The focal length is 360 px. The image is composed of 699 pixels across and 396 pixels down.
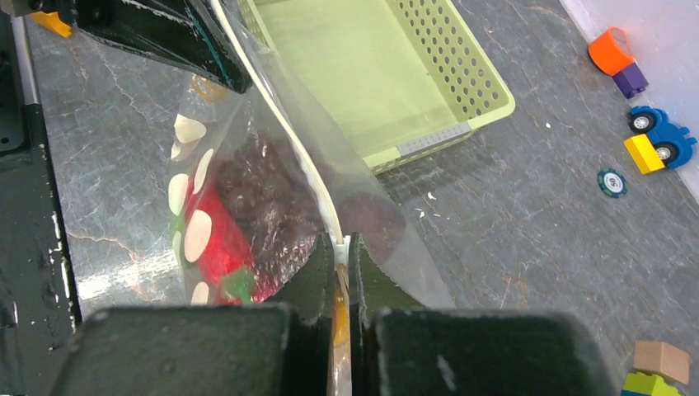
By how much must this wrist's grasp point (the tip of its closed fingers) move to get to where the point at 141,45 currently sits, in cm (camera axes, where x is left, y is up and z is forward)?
(9.9, 9.1, 2.2)

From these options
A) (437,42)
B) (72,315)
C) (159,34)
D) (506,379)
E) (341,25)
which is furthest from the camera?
(341,25)

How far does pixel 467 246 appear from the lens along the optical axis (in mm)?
385

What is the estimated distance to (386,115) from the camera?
1.378ft

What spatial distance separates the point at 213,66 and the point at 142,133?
0.774 ft

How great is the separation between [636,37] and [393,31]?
13.66 inches

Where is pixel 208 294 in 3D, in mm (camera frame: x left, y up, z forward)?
(72, -49, 185)

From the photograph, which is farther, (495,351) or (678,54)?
(678,54)

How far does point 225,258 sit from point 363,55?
1.127ft

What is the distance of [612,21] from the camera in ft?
1.699

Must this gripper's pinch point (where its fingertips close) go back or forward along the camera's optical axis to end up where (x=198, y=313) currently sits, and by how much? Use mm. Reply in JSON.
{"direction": "back", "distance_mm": 116}

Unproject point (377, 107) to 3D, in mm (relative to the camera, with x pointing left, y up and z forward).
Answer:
(-36, 108, 421)

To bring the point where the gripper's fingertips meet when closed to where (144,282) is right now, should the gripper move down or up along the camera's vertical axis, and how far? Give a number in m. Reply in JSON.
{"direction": "down", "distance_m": 0.058}

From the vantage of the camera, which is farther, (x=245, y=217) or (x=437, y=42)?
(x=437, y=42)

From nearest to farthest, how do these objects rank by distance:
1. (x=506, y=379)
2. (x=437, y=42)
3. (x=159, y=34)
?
(x=506, y=379)
(x=159, y=34)
(x=437, y=42)

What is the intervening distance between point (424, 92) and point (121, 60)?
0.347 metres

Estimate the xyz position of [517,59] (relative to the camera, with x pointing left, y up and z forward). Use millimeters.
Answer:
(-235, 193, 491)

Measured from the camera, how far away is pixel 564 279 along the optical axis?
0.392 m

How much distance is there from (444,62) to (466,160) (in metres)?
0.119

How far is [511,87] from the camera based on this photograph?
47.2cm

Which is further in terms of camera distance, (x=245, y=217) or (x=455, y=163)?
(x=455, y=163)

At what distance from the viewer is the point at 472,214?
1.307ft

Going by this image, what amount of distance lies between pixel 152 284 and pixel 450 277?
0.287 metres

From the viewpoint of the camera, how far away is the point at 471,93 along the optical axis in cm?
39.8

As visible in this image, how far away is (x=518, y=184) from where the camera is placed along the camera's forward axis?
0.423 meters

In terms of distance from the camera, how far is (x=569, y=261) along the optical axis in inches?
15.74

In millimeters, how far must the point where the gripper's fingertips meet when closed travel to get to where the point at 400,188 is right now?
253
